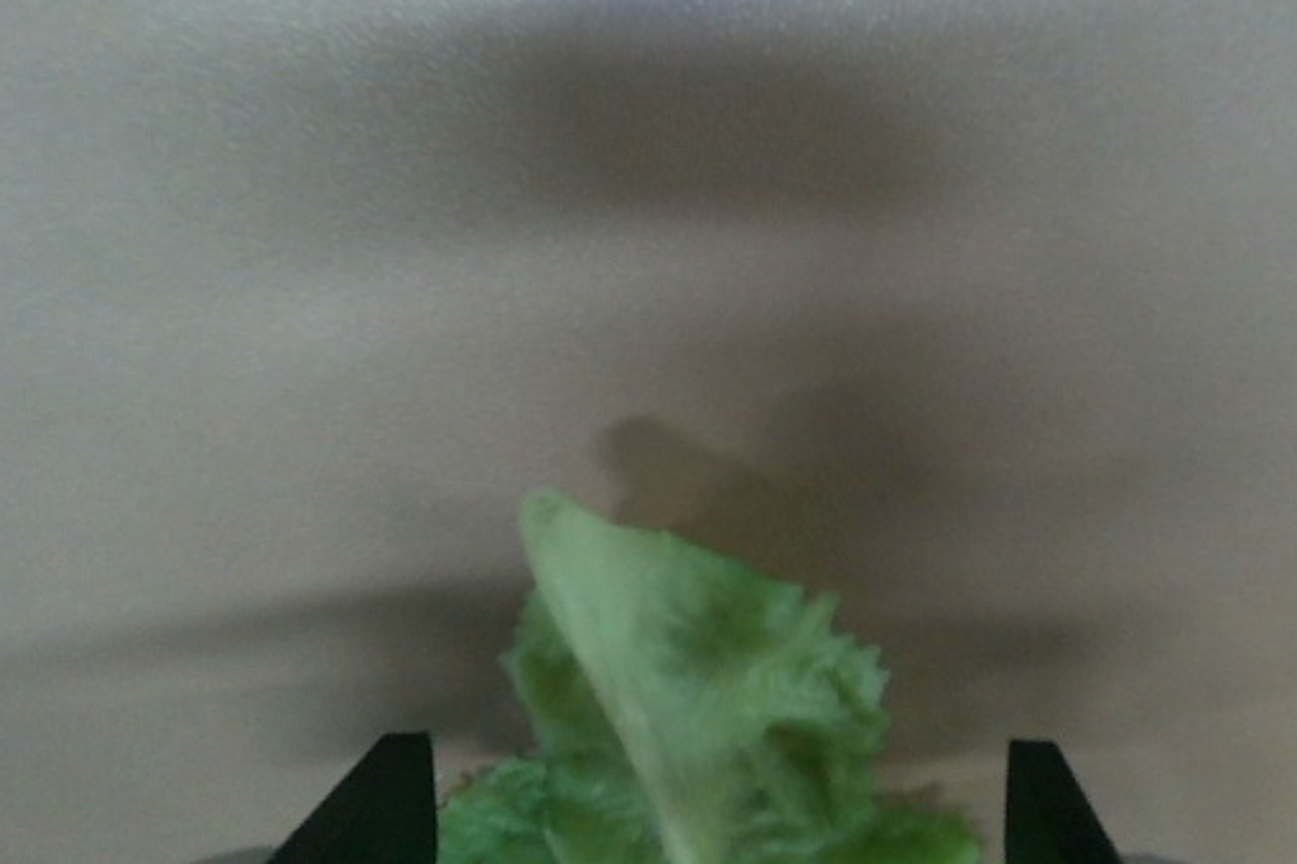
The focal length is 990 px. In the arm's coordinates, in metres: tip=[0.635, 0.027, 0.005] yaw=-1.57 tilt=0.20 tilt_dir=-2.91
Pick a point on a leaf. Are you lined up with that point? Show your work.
Leaf: at (702, 837)
Where the gripper would land: (731, 765)
Offset right in the picture ≈ -0.004 m
Offset up in the picture ≈ 0.001 m
Picture right, in the arm's axes = (cos(yaw), sin(yaw)) = (cos(-1.57), sin(-1.57)) = (0.001, -1.000)
Picture up, in the arm's axes = (-sin(yaw), cos(yaw)) = (1.000, 0.001)
Move = offset right · picture right + offset up · picture up = -0.004 · (0.001, -1.000) + 0.001 · (1.000, 0.001) = (0.001, 0.004) m
New position = tip + move = (0.635, 0.027) + (0.001, 0.004) = (0.636, 0.031) m
Distance to move = √(0.001² + 0.004²) = 0.004 m
Lined up (within 0.02 m)? 0.004 < 0.02, so yes
